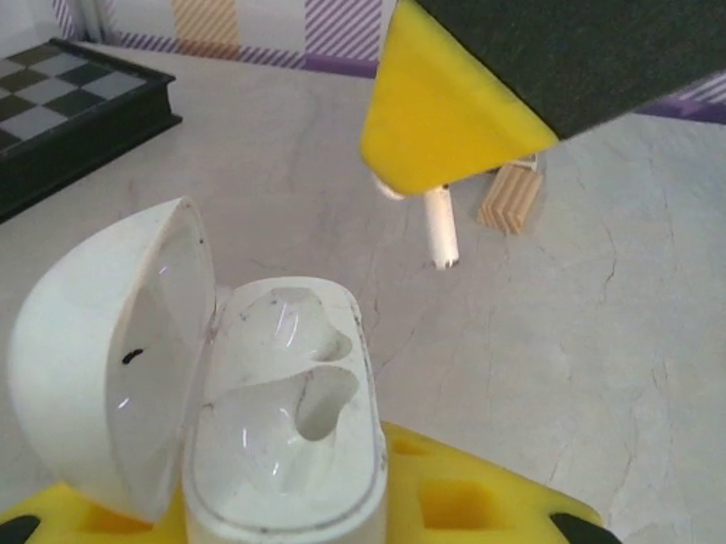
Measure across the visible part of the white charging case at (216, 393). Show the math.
True size ~ 4.2 cm
Edge pixels: (50, 271), (386, 517)
Size in pixels = sqrt((386 - 50)**2 + (517 - 271)**2) = 416 px
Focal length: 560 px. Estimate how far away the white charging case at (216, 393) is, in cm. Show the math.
Distance from the camera = focal length * true size / size in pixels = 560 * 4.2 / 416 = 5.7 cm
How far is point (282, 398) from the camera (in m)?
0.063
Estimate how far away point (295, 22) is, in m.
0.647
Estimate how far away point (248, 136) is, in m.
0.488
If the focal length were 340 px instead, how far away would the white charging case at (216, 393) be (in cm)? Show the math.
Distance from the camera = focal length * true size / size in pixels = 340 * 4.2 / 416 = 3.4 cm
